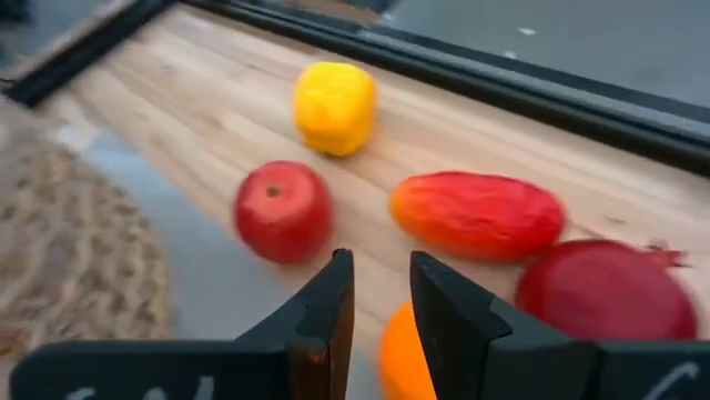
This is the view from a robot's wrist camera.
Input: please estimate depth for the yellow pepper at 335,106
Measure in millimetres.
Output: About 308 millimetres from the camera.
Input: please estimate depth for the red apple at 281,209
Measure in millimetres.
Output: About 254 millimetres from the camera.
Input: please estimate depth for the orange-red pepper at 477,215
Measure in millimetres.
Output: About 233 millimetres from the camera.
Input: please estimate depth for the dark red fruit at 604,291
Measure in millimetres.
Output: About 184 millimetres from the camera.
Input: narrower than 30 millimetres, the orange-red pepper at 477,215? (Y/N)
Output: N
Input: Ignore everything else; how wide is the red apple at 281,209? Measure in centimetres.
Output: Probably around 7.2 centimetres.
